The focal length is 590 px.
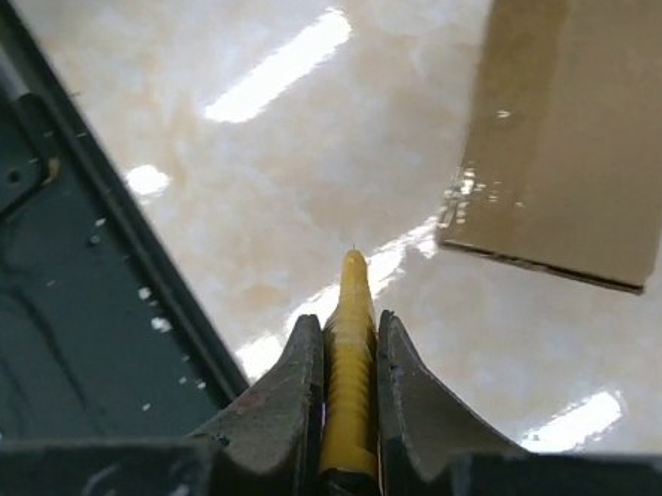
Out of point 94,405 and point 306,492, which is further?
point 94,405

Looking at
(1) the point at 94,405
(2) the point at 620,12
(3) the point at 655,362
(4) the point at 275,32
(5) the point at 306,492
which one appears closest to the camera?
(5) the point at 306,492

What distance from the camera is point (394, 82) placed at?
0.909 ft

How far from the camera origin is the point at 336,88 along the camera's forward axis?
0.284m

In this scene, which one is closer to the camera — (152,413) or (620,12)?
(620,12)

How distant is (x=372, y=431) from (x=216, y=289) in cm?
21.1

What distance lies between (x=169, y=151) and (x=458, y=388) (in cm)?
18.7

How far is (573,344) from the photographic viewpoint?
257 mm

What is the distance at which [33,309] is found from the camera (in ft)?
1.047

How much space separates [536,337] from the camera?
261mm

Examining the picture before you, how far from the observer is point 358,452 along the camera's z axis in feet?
0.301

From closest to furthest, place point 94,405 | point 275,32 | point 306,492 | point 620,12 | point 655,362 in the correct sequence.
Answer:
point 306,492 → point 620,12 → point 655,362 → point 275,32 → point 94,405

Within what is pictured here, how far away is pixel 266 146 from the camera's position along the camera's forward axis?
0.293 metres

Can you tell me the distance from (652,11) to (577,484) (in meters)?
0.167

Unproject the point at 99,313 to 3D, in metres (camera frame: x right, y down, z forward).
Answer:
(-0.120, 0.034, 0.312)

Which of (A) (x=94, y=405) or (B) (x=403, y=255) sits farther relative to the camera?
(A) (x=94, y=405)

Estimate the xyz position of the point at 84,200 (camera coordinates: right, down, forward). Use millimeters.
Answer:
(-129, -25, 315)

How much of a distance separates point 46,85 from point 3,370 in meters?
0.154

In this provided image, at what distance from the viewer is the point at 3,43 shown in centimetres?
32.9

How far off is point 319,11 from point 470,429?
0.251m

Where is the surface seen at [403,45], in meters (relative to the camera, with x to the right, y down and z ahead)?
(0.035, -0.096, 0.276)

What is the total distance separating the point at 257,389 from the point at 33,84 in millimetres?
294

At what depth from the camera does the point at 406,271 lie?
0.276 m
